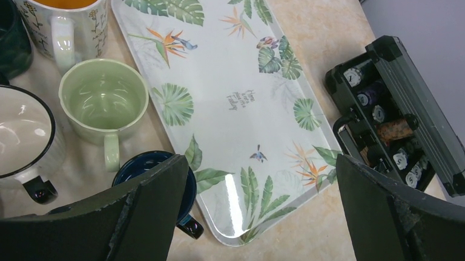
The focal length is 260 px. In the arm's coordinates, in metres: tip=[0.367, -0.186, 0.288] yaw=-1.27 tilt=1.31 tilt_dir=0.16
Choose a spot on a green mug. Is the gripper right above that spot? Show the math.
Green mug: pixel (102, 88)
Where the gripper would land: (173, 206)
Gap right in the picture ≈ -0.116 m
Gap up in the picture ≈ 0.143 m
Picture right, in the arm's axes = (cos(yaw), sin(yaw)) = (cos(-1.27), sin(-1.27)) = (0.296, -0.955)
Picture up, in the arm's axes = (-sin(yaw), cos(yaw)) = (0.955, 0.296)
Move = gap right × picture right + gap up × picture up = -0.116 × (0.296, -0.955) + 0.143 × (0.955, 0.296) = (0.102, 0.153) m
Target = tip + move = (0.367, -0.186) + (0.102, 0.153) = (0.469, -0.033) m
Distance to move = √(0.102² + 0.153²) = 0.184 m
Lined up (within 0.02 m)? 0.184 ≥ 0.02, so no
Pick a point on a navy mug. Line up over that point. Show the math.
Navy mug: pixel (146, 160)
Where the gripper would land: (173, 206)
Gap right in the picture ≈ -0.048 m
Gap up in the picture ≈ 0.041 m
Picture right, in the arm's axes = (cos(yaw), sin(yaw)) = (cos(-1.27), sin(-1.27)) = (0.296, -0.955)
Picture up, in the arm's axes = (-sin(yaw), cos(yaw)) = (0.955, 0.296)
Move = gap right × picture right + gap up × picture up = -0.048 × (0.296, -0.955) + 0.041 × (0.955, 0.296) = (0.025, 0.058) m
Target = tip + move = (0.367, -0.186) + (0.025, 0.058) = (0.392, -0.128) m
Distance to move = √(0.025² + 0.058²) = 0.063 m
Lined up before moving (within 0.02 m)? 0.063 ≥ 0.02, so no
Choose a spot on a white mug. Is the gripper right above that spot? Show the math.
White mug: pixel (66, 30)
Where the gripper would land: (173, 206)
Gap right in the picture ≈ -0.150 m
Gap up in the picture ≈ 0.158 m
Picture right, in the arm's axes = (cos(yaw), sin(yaw)) = (cos(-1.27), sin(-1.27)) = (0.296, -0.955)
Picture up, in the arm's axes = (-sin(yaw), cos(yaw)) = (0.955, 0.296)
Move = gap right × picture right + gap up × picture up = -0.150 × (0.296, -0.955) + 0.158 × (0.955, 0.296) = (0.106, 0.190) m
Target = tip + move = (0.367, -0.186) + (0.106, 0.190) = (0.473, 0.004) m
Distance to move = √(0.106² + 0.190²) = 0.218 m
Lined up (within 0.02 m)? 0.218 ≥ 0.02, so no
